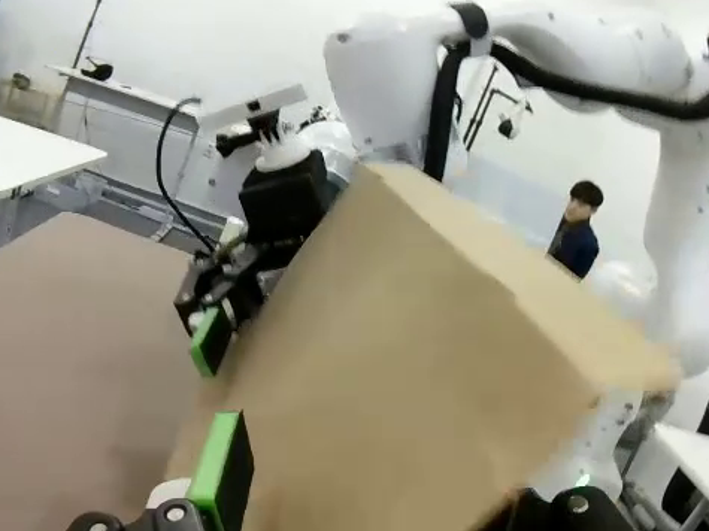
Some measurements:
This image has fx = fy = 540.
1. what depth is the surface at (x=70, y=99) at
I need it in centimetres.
330.4 cm
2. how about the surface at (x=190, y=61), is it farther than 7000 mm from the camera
no
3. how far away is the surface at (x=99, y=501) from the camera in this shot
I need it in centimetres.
30.1 cm
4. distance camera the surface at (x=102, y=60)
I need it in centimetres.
353.6 cm
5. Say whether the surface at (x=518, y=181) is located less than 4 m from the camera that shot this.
yes
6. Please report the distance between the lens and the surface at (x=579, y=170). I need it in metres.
4.251 m
